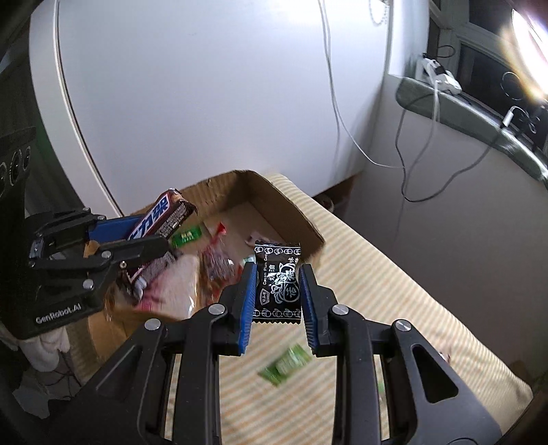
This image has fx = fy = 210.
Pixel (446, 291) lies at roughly 18.4 inches from the camera.
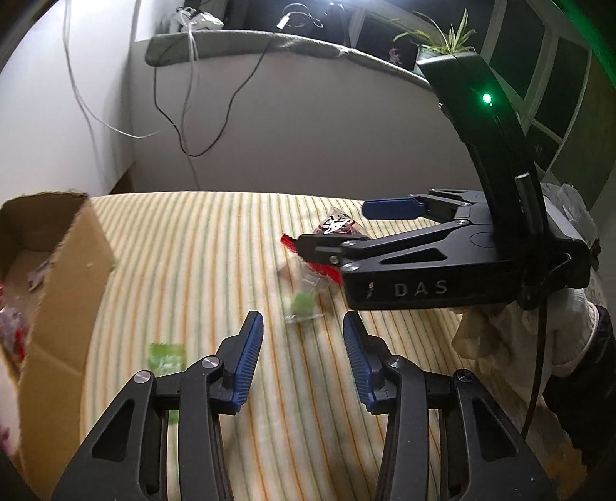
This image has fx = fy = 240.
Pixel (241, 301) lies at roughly 6.2 inches from the camera.
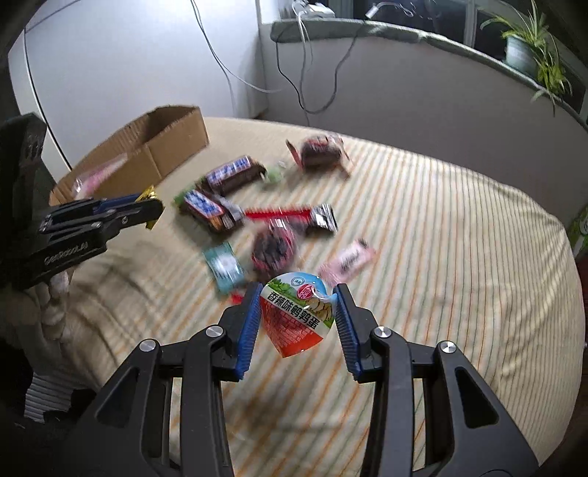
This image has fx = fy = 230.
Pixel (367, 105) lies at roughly 21.2 inches from the camera.
